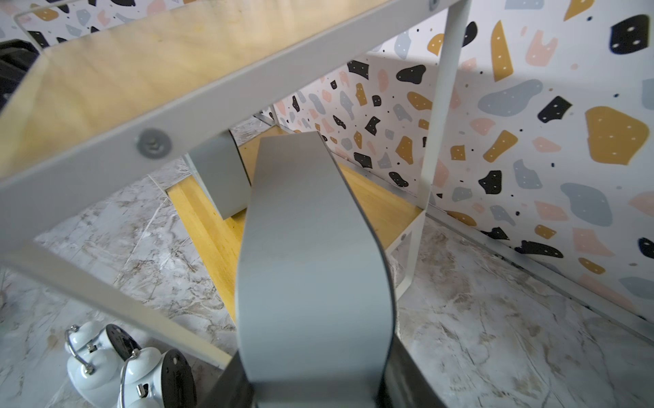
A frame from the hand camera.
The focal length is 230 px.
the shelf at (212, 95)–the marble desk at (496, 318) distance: 393 mm
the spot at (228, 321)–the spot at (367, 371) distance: 361 mm
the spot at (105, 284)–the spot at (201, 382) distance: 332 mm
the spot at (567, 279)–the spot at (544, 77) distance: 276 mm
